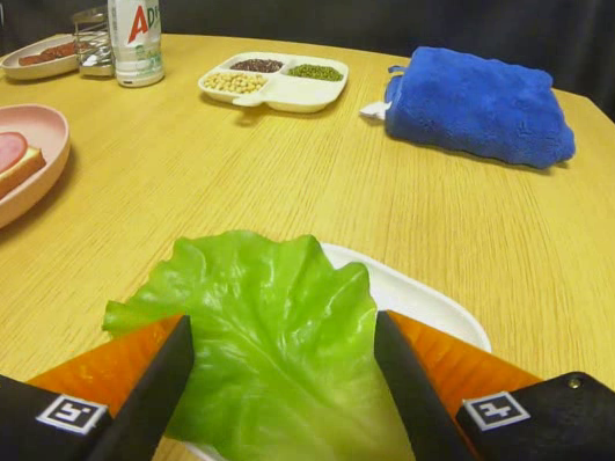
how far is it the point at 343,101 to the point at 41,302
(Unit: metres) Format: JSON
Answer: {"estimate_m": 0.360}
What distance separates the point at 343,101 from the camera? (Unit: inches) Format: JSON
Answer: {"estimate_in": 15.4}
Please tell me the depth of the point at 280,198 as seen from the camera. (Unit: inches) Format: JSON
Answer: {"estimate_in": 10.3}
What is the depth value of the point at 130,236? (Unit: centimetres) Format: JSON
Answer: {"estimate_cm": 22.3}
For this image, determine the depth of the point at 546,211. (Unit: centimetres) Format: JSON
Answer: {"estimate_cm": 27.0}
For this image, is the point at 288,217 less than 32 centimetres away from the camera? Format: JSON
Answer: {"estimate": true}
